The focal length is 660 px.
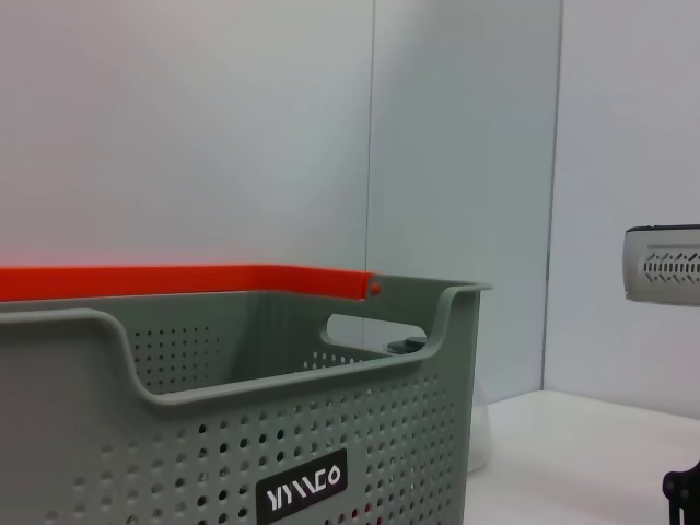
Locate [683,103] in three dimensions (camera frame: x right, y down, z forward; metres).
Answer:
(0.428, -0.207, 0.847)

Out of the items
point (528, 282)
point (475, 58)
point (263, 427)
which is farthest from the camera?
point (528, 282)

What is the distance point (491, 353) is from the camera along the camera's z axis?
88.9 cm

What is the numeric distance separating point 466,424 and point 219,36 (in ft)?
1.254

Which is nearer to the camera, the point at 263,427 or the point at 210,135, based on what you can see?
the point at 263,427

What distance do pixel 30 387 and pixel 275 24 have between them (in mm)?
466

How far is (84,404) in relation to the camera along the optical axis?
0.246m

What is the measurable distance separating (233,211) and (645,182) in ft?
1.877

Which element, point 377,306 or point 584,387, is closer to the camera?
point 377,306

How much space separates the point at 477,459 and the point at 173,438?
1.417ft

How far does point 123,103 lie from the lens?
0.524 metres

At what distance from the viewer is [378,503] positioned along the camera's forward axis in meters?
0.368

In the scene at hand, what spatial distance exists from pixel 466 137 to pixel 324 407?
1.843 ft

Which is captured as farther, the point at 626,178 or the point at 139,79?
the point at 626,178

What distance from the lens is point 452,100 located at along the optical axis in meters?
0.792

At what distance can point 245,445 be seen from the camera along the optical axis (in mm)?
296

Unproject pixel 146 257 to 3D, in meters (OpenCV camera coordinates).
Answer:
(-0.162, -0.008, 0.548)

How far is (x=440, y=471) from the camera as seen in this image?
41.0cm

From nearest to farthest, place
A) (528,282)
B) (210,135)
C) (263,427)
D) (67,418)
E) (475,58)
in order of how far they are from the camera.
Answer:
(67,418)
(263,427)
(210,135)
(475,58)
(528,282)

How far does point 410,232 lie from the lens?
761mm

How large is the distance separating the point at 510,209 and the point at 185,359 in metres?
0.511

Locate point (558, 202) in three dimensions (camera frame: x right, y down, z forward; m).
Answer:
(0.307, -0.092, 0.956)

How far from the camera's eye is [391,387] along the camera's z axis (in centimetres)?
36.3
